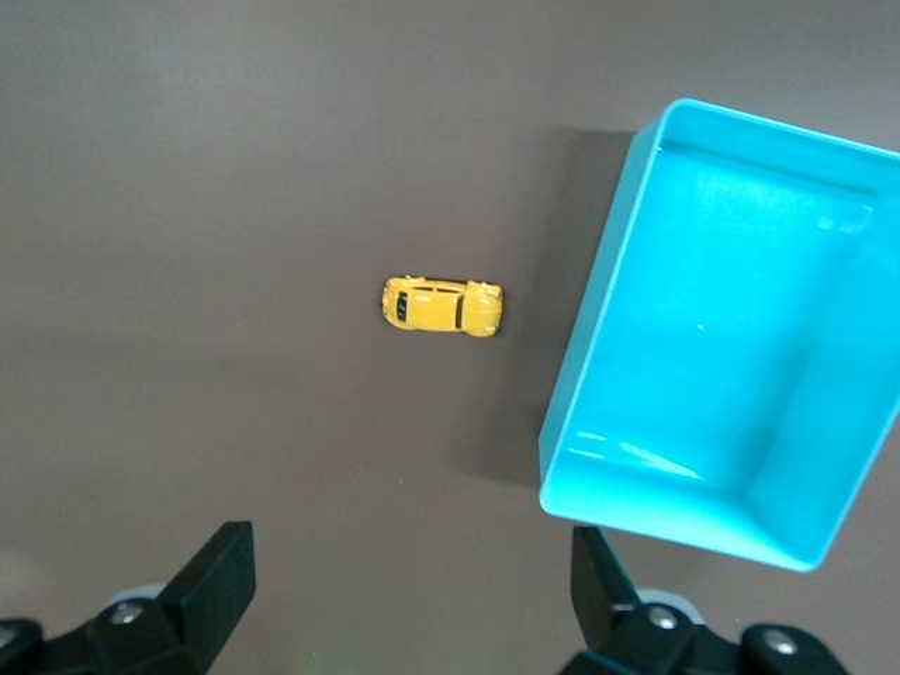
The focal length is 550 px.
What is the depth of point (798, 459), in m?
0.491
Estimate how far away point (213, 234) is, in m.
0.485
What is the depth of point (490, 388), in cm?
51.8
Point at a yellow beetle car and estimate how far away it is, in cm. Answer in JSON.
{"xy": [416, 303], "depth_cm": 46.3}
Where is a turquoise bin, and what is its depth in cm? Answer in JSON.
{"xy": [726, 394], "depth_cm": 51.4}
